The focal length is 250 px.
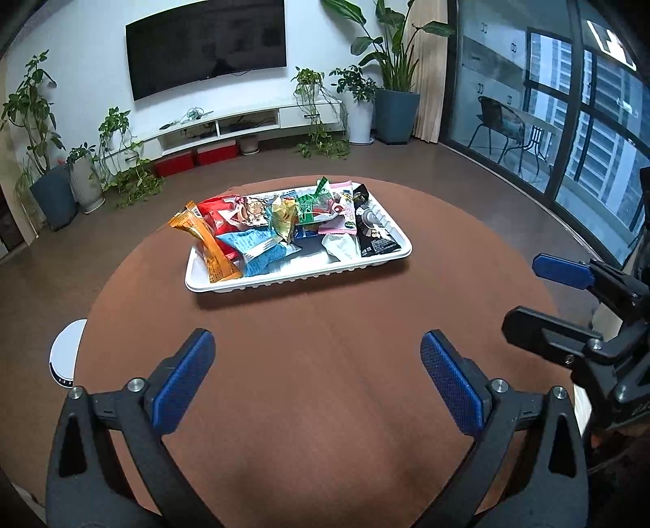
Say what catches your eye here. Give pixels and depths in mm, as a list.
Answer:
- round worktop (325, 345): 305 mm
- orange packet (207, 248): 352 mm

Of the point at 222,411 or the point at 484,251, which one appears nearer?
the point at 222,411

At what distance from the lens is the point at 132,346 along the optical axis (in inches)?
11.56

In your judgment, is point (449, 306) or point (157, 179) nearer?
point (449, 306)

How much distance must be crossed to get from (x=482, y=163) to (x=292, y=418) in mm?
3078

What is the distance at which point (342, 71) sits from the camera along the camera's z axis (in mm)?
1908

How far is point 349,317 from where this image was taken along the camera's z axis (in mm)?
334

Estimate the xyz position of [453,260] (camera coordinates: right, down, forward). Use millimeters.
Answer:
(245, -6, 412)

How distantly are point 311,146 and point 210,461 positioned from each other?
2454 millimetres

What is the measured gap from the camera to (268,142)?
2339mm

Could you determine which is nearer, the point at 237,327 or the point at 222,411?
the point at 222,411

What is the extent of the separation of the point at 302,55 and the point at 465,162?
2.03 meters

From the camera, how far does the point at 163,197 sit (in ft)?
5.46

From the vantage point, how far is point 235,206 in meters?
0.39

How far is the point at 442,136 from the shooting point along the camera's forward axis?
8.478 feet

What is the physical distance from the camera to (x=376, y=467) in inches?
7.73

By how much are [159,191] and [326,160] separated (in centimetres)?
145.9

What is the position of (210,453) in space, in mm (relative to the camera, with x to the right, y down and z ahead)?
(-122, 214, 203)
